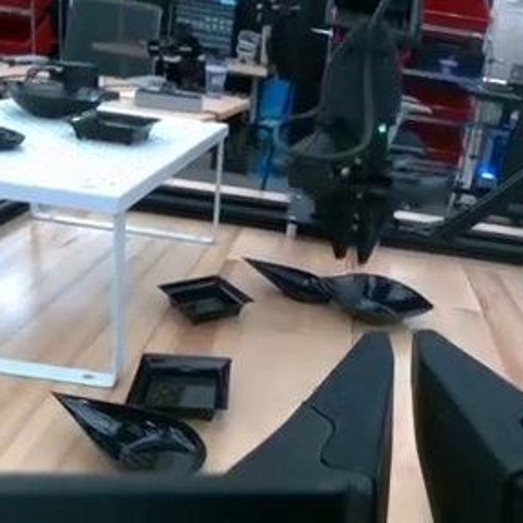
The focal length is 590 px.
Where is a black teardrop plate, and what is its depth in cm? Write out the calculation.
Pixel: (296, 281)
Opposite edges: (259, 272), (330, 296)
Span in the image = √((330 - 259)² + (296 - 272)²) = 75 px
Real span ≈ 7.6 cm
Depth = focal length · real span / span in the image = 590 · 7.6 / 75 = 59.8 cm
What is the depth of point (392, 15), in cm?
49.8
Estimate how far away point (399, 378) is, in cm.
47.2
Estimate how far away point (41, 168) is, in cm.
37.6
